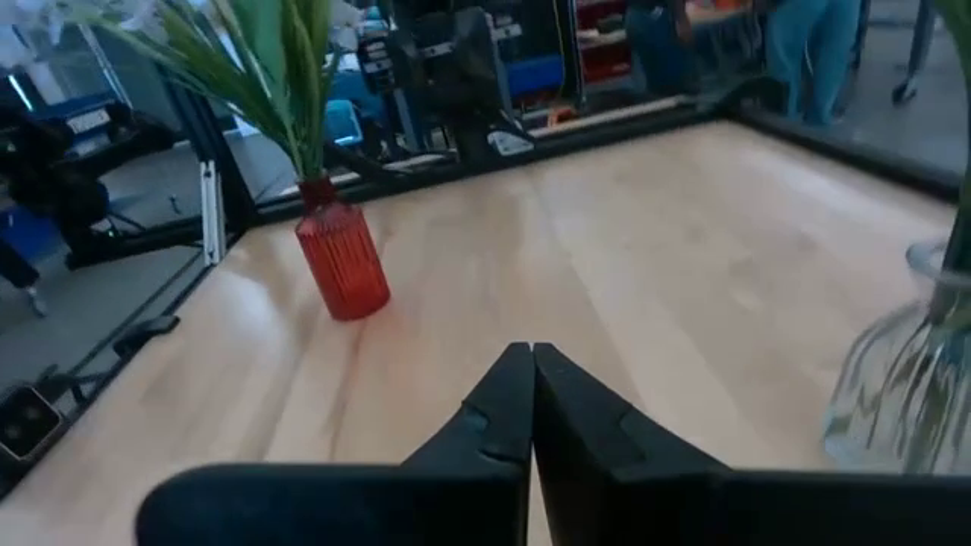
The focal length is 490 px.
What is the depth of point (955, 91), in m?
2.725
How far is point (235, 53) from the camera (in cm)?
32.9
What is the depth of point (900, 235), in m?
0.376
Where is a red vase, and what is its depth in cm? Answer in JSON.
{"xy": [342, 260], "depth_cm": 41.1}
